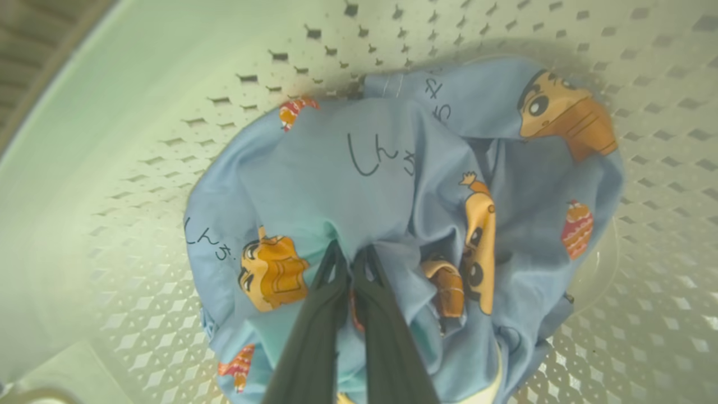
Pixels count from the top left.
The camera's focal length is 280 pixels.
depth from camera for the spot at pixel (79,109)
Answer in inches. Leave out the unit. Answer: 2.6
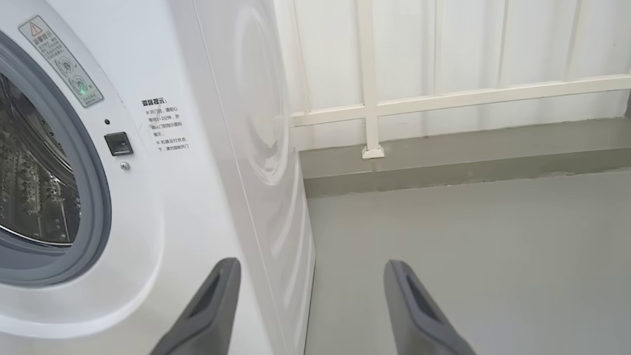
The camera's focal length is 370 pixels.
depth from camera for the spot at pixel (481,12)
Answer in inches. Leave out the unit. Answer: 40.9
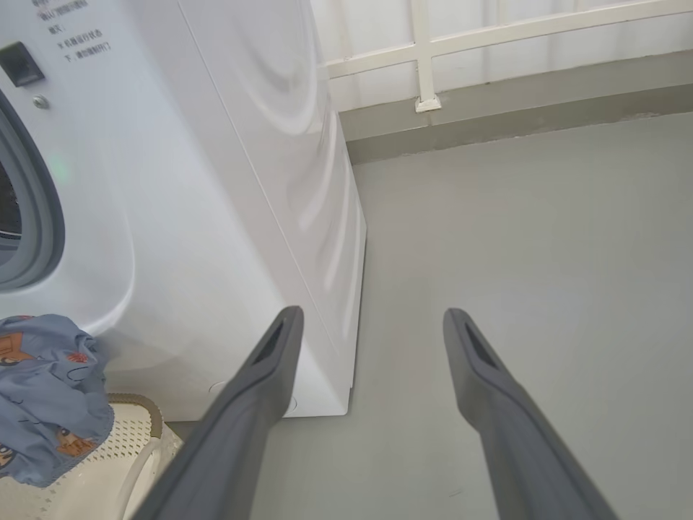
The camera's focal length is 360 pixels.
depth from camera for the spot at pixel (413,188)
Answer in inches. Leave out the unit. Answer: 32.9
